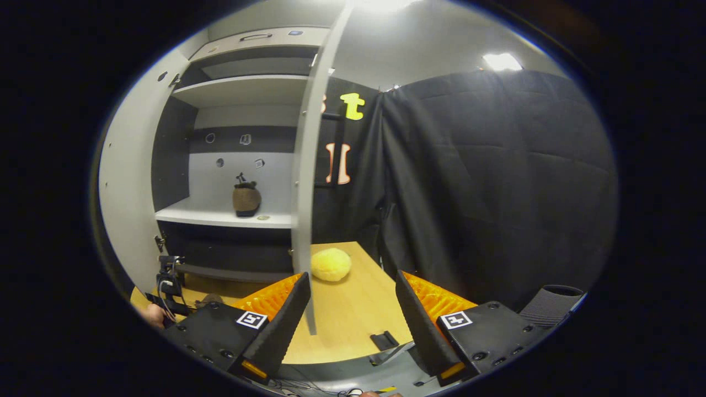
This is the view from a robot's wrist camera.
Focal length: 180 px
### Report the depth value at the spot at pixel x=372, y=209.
Around 121.2 centimeters.

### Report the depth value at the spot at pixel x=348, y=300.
Around 49.8 centimeters.

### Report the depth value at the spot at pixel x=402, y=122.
Around 106.5 centimeters.

